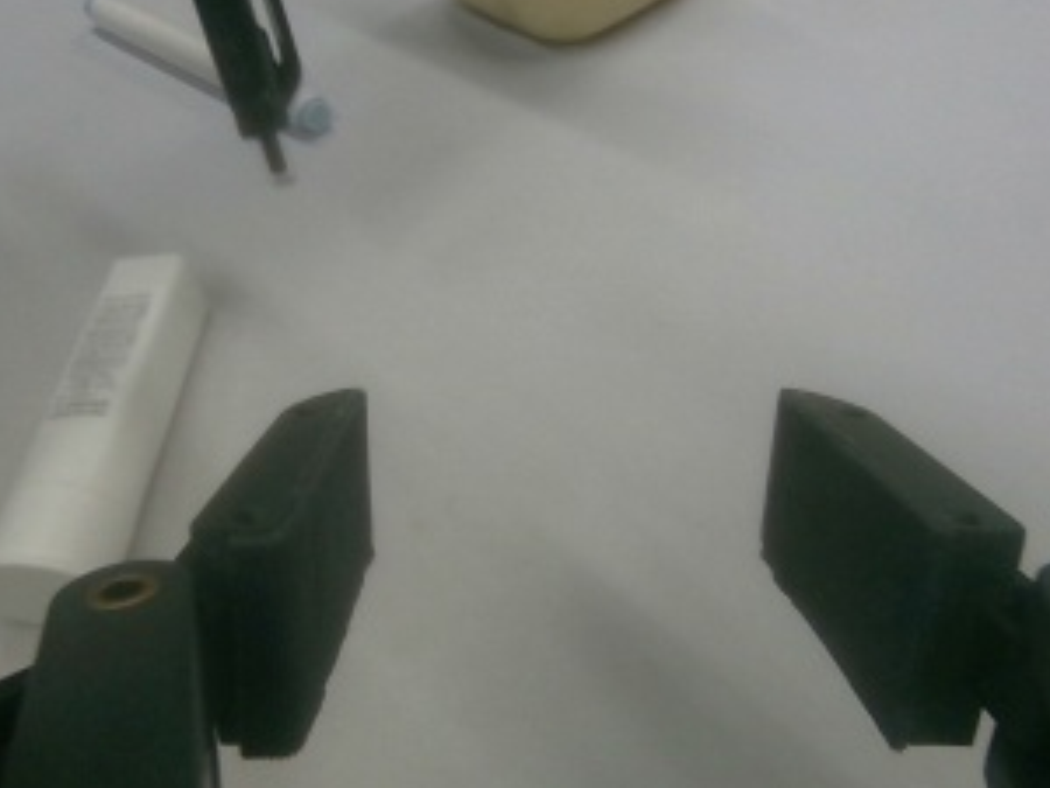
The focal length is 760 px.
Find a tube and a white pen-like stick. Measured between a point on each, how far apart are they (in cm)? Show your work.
Tube: pixel (96, 429), depth ~ 15.6 cm
White pen-like stick: pixel (169, 47), depth ~ 28.2 cm
Gap in the image plane ~ 14.2 cm
Depth gap = 28.2 - 15.6 = 12.6 cm
Straight-line distance = sqrt(gap in the image plane**2 + depth gap**2) = sqrt(14.2**2 + 12.6**2) = 19.0 cm
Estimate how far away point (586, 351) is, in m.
0.185
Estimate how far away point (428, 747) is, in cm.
13.4
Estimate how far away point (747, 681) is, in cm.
13.6
